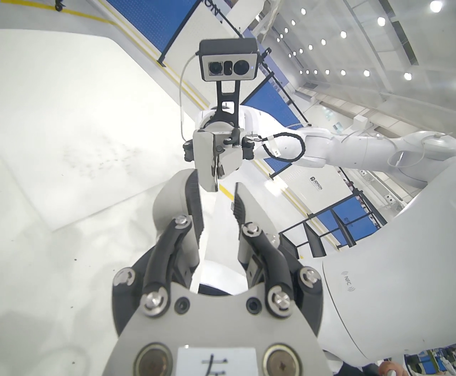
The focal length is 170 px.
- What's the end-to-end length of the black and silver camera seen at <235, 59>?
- 66 millimeters
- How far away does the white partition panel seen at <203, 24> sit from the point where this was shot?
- 2330 millimeters
